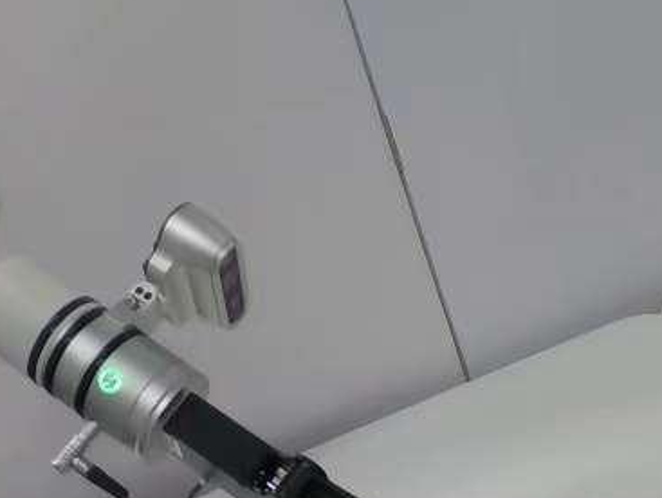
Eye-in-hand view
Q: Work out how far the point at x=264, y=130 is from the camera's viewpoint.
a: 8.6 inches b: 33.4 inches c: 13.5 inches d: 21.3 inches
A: b
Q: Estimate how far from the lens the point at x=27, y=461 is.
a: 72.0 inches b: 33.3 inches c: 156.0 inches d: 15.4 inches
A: b
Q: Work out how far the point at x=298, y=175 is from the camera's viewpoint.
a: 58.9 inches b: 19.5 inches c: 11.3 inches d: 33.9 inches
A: d
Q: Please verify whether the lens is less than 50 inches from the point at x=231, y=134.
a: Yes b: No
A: a
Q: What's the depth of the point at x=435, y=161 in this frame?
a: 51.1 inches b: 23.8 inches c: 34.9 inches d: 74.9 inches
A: c
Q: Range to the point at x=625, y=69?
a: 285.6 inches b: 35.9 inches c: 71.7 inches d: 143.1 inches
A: b
